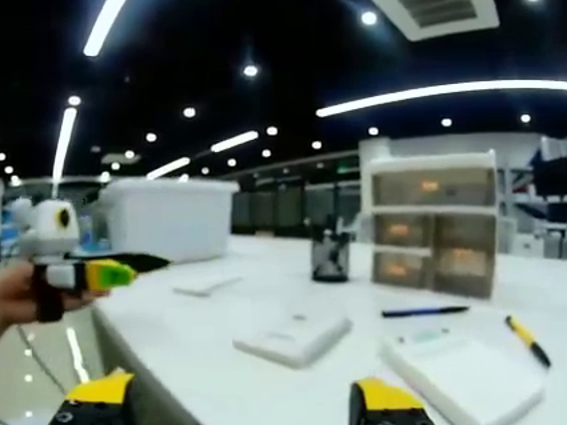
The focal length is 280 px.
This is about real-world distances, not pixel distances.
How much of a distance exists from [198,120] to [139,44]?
224.8 cm

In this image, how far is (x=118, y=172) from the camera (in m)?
5.44

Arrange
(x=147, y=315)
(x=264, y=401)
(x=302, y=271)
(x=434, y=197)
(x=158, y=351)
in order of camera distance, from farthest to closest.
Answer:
(x=302, y=271) → (x=434, y=197) → (x=147, y=315) → (x=158, y=351) → (x=264, y=401)

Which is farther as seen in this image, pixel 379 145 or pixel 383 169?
pixel 379 145

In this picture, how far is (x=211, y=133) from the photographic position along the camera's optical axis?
5188 mm

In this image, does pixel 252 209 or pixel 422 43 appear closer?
pixel 422 43

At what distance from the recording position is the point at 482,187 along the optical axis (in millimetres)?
349

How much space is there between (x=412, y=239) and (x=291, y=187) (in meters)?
5.50

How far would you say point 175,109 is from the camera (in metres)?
4.15

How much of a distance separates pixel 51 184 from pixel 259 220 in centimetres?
472.6

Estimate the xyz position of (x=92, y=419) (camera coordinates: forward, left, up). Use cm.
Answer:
(5.4, 5.7, -6.1)

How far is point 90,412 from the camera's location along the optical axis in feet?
0.18

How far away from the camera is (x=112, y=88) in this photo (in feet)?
10.17

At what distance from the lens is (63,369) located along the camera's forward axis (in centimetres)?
130.1

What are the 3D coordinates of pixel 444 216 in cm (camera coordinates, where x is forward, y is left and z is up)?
(39.4, -25.4, 0.2)

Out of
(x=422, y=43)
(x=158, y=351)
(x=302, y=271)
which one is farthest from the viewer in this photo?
(x=422, y=43)

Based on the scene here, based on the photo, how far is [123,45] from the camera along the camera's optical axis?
233.7 centimetres

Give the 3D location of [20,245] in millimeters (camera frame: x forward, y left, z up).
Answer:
(211, 288, -25)

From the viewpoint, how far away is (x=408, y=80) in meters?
3.32

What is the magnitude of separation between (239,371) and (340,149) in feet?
19.11

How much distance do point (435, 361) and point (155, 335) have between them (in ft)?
0.94

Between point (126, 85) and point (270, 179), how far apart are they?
3.58 metres

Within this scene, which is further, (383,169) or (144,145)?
(144,145)
